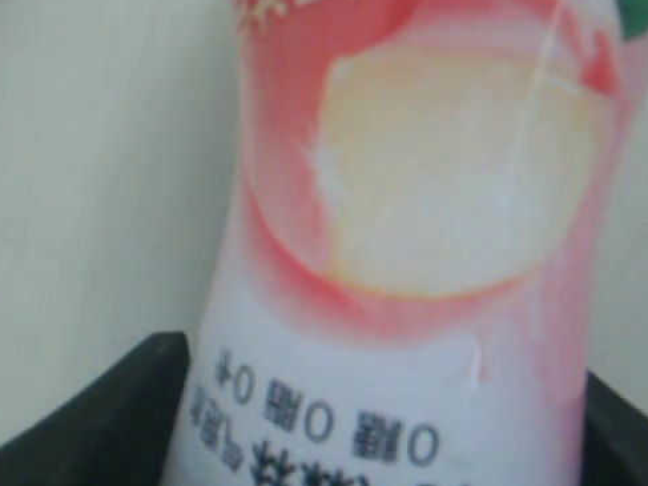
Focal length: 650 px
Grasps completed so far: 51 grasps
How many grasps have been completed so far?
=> 51 grasps
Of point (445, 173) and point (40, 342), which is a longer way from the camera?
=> point (40, 342)
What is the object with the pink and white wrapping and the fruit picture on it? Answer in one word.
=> Bottle
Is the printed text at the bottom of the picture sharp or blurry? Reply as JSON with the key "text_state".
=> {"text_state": "blurry"}
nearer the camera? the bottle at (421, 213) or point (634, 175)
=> the bottle at (421, 213)
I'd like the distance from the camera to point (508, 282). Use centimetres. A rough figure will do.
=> about 7 cm
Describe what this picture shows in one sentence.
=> A blurry close-up of a pink and white bottle with a fruit picture and dark printed text, in front of a pale surface, with dark gripper parts at the lower edges.
